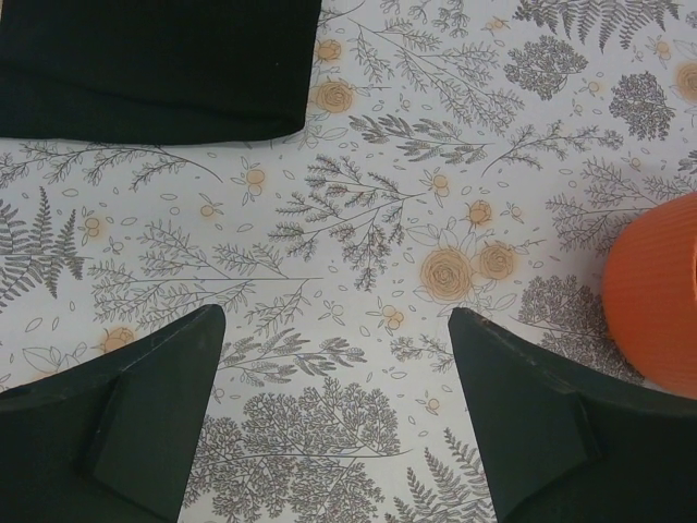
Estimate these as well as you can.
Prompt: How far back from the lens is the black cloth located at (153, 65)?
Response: ~298 mm

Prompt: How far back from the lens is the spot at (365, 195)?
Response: ~318 mm

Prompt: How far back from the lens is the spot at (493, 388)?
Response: ~110 mm

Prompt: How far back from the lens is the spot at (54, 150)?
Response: ~299 mm

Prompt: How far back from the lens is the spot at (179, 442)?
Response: ~112 mm

